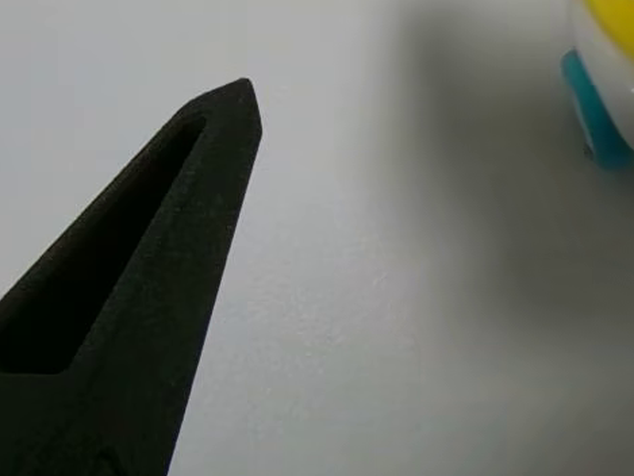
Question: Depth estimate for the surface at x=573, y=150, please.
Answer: 0.187 m

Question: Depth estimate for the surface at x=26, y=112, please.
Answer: 0.222 m

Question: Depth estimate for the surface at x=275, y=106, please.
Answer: 0.206 m

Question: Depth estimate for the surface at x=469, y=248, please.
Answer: 0.193 m

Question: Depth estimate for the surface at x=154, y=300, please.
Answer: 0.100 m

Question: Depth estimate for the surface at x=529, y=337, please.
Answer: 0.189 m

